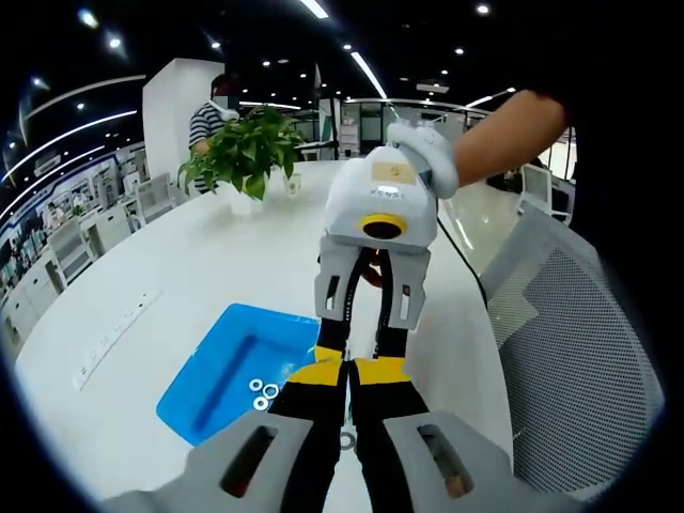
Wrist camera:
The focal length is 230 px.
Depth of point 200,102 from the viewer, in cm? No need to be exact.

about 212 centimeters

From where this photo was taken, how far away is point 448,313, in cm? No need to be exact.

about 29 centimeters

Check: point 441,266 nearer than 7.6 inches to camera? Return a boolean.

false

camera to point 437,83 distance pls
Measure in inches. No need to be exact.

about 151 inches

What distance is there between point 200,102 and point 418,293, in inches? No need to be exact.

about 144 inches

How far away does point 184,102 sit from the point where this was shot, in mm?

about 1908 millimeters

